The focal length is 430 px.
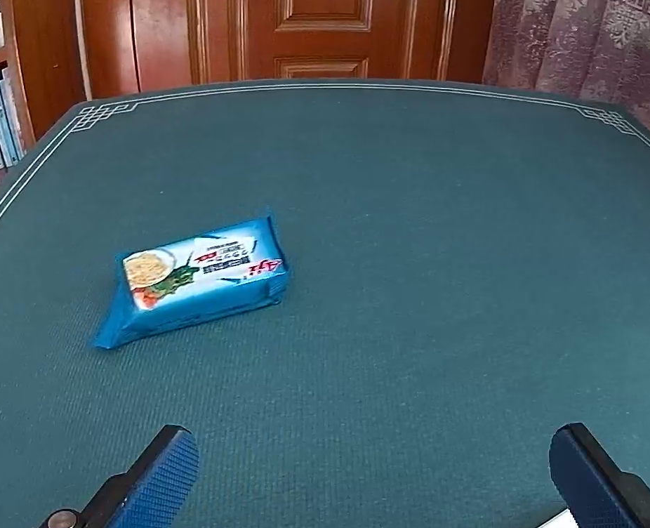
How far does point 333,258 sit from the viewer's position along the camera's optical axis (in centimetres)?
24.7

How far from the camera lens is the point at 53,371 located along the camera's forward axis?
18.6cm

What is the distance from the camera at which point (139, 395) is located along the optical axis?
17.8 cm

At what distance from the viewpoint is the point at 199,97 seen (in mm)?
453

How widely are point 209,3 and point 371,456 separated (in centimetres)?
84.2

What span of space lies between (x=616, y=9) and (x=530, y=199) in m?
0.386

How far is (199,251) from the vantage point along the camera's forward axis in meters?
0.217

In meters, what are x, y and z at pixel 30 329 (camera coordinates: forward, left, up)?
(0.206, 0.171, -0.033)

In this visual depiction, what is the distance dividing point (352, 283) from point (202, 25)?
0.746m

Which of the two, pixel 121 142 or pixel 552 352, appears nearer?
pixel 552 352

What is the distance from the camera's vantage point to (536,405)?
0.559 feet

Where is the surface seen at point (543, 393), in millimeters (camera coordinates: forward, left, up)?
(175, -100, -59)

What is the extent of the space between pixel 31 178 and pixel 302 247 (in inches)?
11.58

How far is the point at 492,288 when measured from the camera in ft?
0.751

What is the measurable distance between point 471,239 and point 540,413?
125 millimetres

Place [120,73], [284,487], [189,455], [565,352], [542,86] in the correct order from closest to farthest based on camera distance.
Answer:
[189,455], [284,487], [565,352], [542,86], [120,73]

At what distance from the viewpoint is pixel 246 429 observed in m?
0.167

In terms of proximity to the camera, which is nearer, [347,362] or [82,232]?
[347,362]

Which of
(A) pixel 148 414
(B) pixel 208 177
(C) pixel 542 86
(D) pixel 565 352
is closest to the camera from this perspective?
(A) pixel 148 414

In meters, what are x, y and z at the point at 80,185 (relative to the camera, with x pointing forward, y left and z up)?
(0.321, 0.208, 0.069)

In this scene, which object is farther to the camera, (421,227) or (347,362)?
(421,227)

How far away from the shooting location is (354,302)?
0.221 m

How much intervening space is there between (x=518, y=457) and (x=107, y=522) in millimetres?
153
